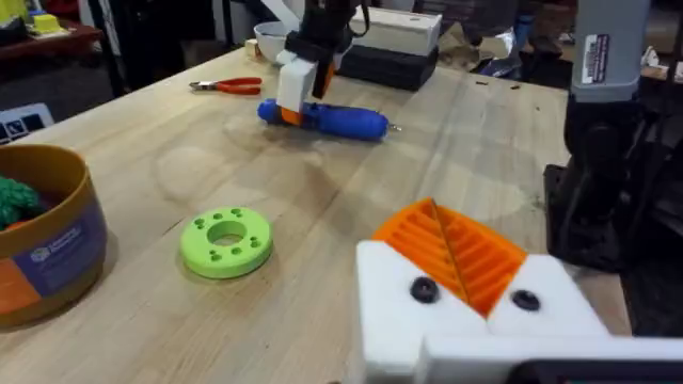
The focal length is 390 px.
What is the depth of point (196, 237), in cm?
37.9
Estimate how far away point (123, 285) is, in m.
0.353
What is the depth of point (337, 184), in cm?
50.4
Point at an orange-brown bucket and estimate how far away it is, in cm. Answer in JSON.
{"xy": [53, 246], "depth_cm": 29.0}
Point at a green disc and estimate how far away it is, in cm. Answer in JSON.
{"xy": [219, 261], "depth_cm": 35.6}
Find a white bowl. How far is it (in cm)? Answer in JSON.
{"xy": [269, 44], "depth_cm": 80.8}
